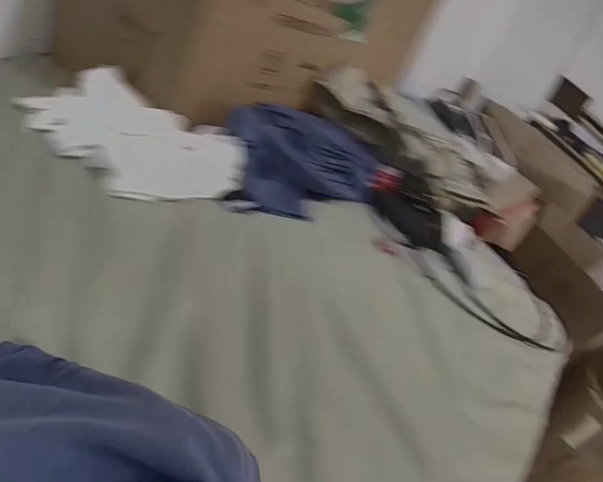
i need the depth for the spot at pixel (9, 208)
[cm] 31.1 cm.
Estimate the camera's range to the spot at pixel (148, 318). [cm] 27.9 cm.
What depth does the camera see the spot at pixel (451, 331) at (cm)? 44.3 cm.
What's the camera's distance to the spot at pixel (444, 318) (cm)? 45.7 cm.
